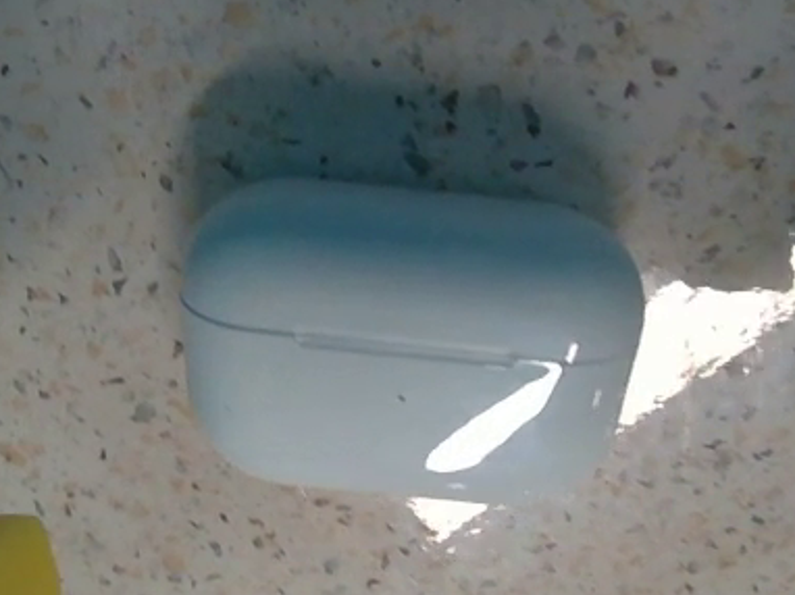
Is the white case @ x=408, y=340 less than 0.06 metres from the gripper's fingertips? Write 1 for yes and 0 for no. 1
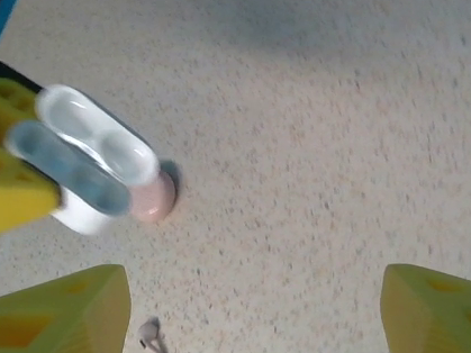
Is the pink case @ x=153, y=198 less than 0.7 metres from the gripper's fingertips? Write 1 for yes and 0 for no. 1
